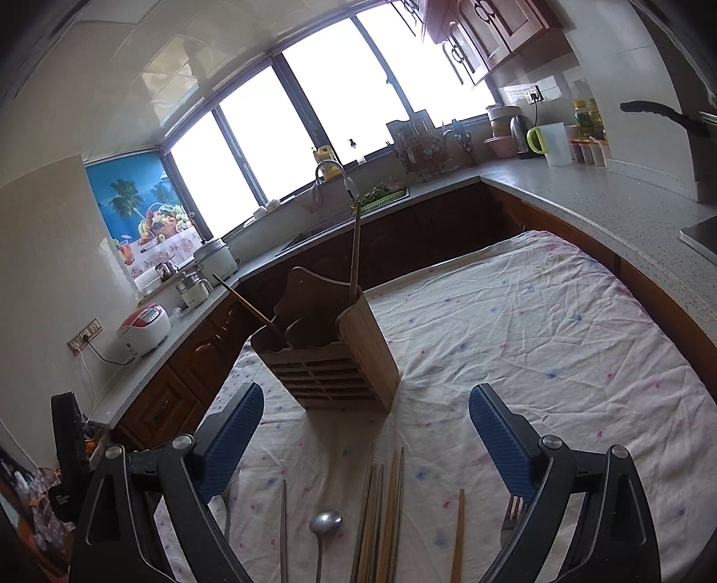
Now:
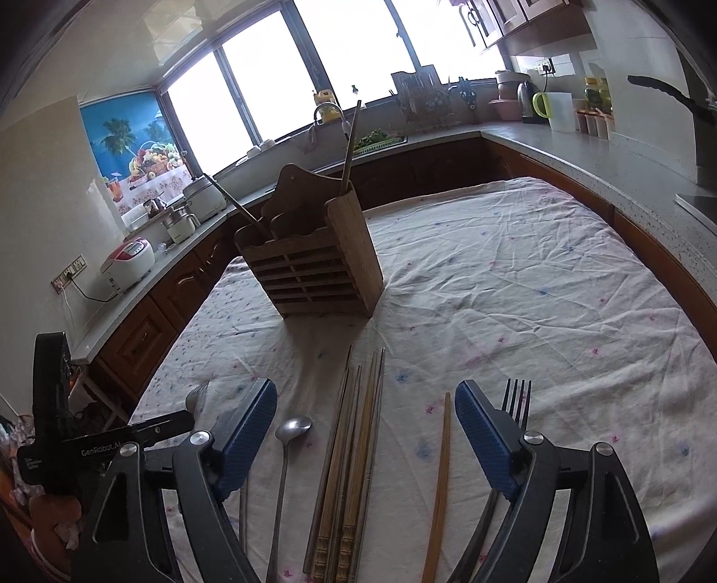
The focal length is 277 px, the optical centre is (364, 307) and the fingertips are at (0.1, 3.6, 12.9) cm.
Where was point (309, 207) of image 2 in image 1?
[320, 310]
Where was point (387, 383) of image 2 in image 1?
[407, 480]
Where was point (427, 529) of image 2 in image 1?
out of view
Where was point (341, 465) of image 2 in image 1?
[370, 553]
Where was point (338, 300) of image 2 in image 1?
[356, 399]
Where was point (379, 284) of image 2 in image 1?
[395, 379]
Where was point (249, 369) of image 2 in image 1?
[278, 462]
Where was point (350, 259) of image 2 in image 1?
[365, 368]
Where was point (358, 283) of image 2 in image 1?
[375, 387]
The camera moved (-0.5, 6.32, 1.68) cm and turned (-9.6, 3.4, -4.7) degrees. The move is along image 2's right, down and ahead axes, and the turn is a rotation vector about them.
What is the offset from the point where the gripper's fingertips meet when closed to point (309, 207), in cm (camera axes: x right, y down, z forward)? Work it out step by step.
Same point in image 1: (320, 310)
Lens distortion: too large to triangulate
Estimated depth ≈ 31.5 cm
Right of the camera ≈ -6.7 cm
Down from the camera ≈ -12.1 cm
Offset = (right, down, depth) - fingertips = (-6.7, -12.1, 31.5) - (0.1, 3.6, 12.9) = (-6.8, -15.7, 18.6) cm
Between the fingers? no
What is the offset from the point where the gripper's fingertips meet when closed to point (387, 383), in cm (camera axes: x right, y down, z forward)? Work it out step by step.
Same point in image 1: (407, 480)
Lens distortion: too large to triangulate
Estimated depth ≈ 23.8 cm
Right of the camera ≈ 2.0 cm
Down from the camera ≈ 6.7 cm
Offset = (right, down, depth) - fingertips = (2.0, 6.7, 23.8) - (0.1, 3.6, 12.9) = (1.9, 3.1, 10.9) cm
Between the fingers? no
